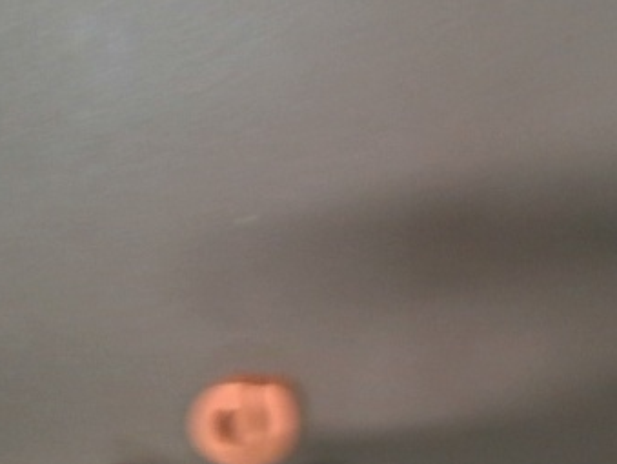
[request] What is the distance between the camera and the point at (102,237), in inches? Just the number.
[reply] 7.5
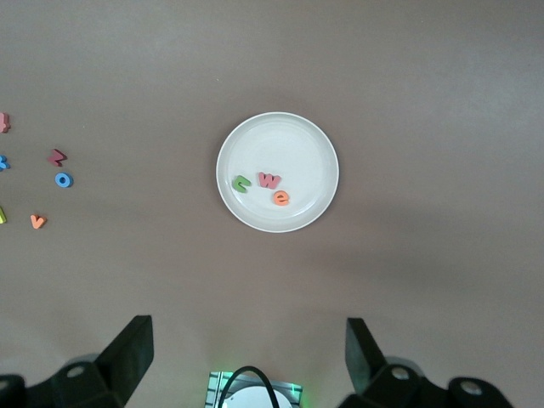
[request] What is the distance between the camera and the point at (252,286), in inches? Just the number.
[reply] 24.3
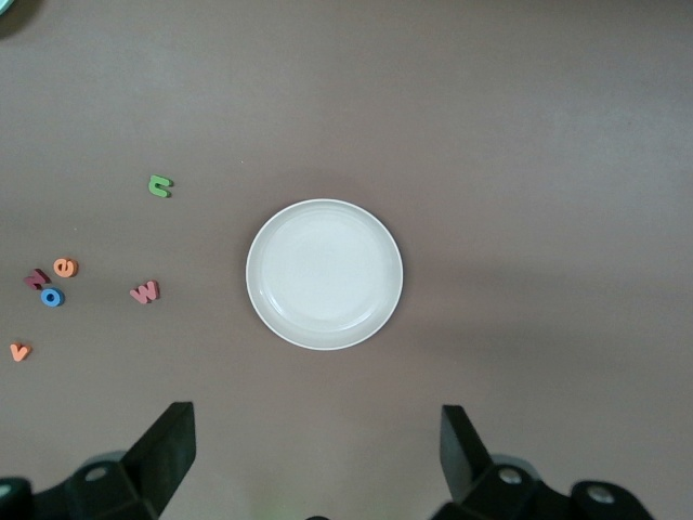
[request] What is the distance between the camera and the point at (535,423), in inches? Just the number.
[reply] 23.6
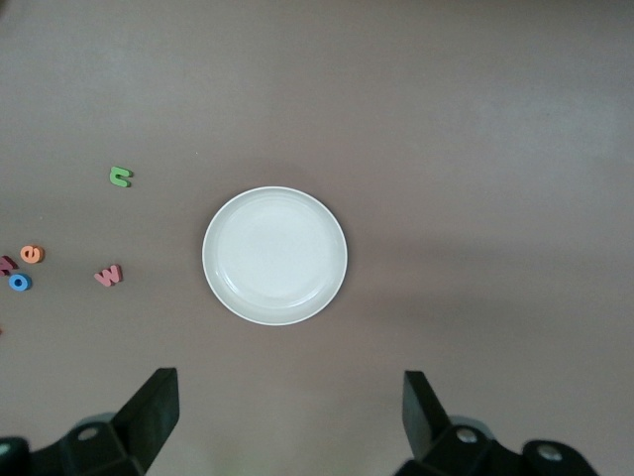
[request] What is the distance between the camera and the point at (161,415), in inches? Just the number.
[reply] 5.3
